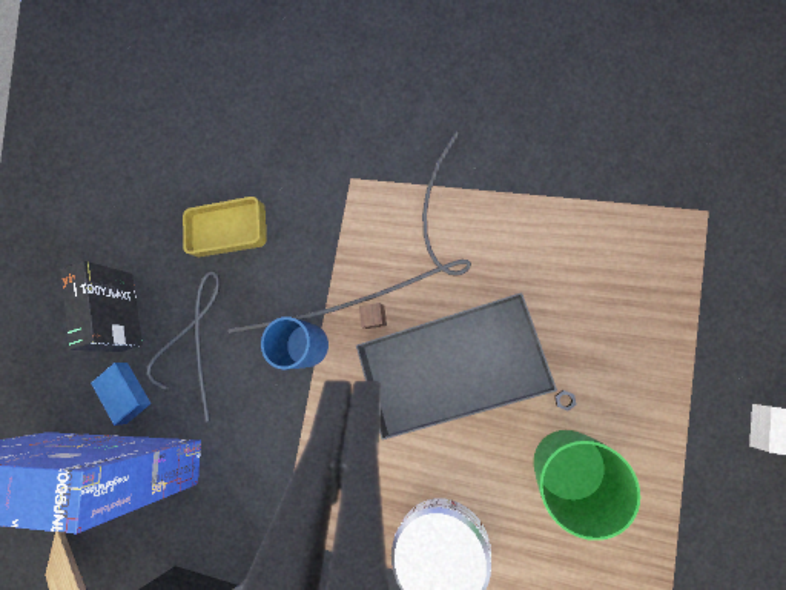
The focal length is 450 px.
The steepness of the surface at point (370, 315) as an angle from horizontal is 1°.
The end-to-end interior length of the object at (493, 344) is 0.159 m.
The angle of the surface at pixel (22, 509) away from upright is 90°.
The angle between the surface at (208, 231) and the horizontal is 0°.
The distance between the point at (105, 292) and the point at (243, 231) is 0.157 m.
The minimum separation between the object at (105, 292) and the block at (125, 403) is 0.014 m.
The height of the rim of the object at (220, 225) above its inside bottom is 0.013 m.
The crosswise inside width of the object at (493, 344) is 0.088 m.
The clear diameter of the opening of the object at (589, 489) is 0.063 m.
